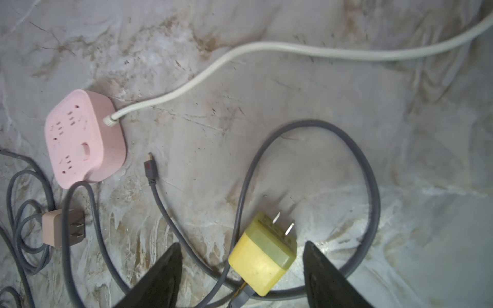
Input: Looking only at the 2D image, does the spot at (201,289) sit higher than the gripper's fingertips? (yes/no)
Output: no
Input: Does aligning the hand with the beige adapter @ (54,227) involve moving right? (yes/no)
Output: no
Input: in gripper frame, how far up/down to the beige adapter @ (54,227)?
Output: down 9.0 cm
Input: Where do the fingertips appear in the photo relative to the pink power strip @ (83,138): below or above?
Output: below
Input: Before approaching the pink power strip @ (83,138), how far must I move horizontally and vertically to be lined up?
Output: left 18.3 cm, up 1.4 cm
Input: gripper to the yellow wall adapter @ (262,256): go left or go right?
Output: right
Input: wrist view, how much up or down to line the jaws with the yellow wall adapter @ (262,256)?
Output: down 4.1 cm
